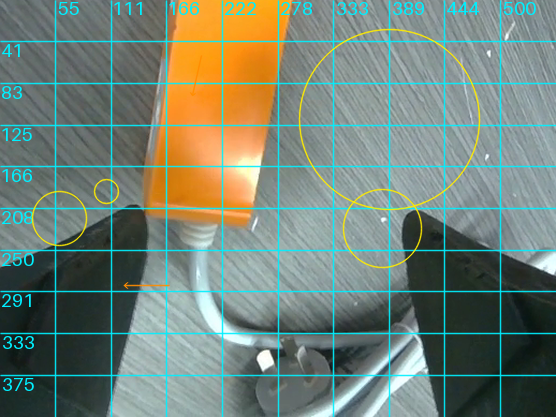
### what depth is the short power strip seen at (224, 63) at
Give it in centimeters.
12.4

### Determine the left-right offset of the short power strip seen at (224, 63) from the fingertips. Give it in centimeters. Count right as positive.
-1.3

